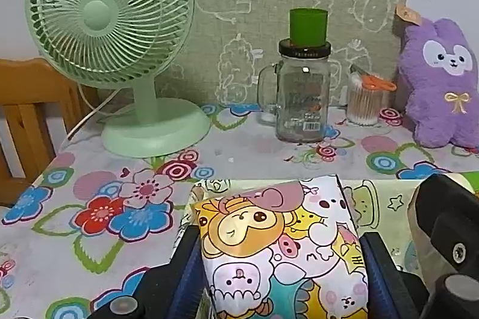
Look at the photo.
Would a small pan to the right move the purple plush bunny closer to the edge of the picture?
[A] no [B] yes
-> [A]
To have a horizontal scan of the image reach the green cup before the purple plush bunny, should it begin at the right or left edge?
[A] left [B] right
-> [A]
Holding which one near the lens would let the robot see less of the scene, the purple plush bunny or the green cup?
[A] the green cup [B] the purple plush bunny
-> [B]
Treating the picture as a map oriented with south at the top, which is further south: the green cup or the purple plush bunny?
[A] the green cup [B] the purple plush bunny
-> [A]
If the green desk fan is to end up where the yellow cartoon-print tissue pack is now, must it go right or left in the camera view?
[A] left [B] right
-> [B]
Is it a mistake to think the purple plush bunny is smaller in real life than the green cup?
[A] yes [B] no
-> [A]
